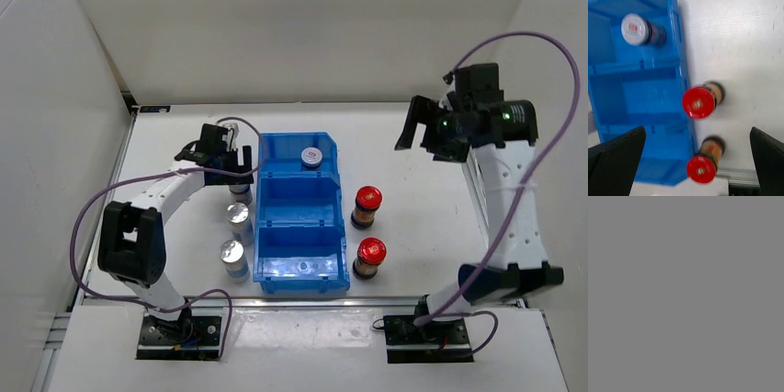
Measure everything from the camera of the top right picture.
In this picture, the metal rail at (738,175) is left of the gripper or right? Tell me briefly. Right, as far as I can tell.
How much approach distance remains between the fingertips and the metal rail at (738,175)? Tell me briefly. About 9.3cm, forward only.
